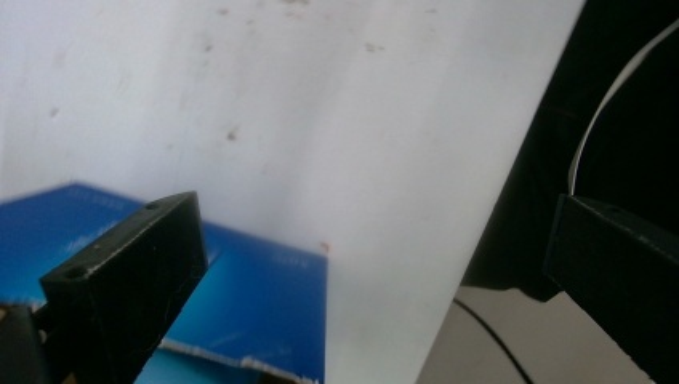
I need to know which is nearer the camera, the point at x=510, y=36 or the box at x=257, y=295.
I'd say the box at x=257, y=295.
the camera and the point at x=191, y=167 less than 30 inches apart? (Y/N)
Y.
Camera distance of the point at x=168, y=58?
29.5 centimetres.
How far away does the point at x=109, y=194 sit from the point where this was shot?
It's 31.7 centimetres away.
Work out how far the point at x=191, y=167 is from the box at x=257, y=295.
Roughly 14.5 centimetres.
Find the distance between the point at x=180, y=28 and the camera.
About 28.9 centimetres.
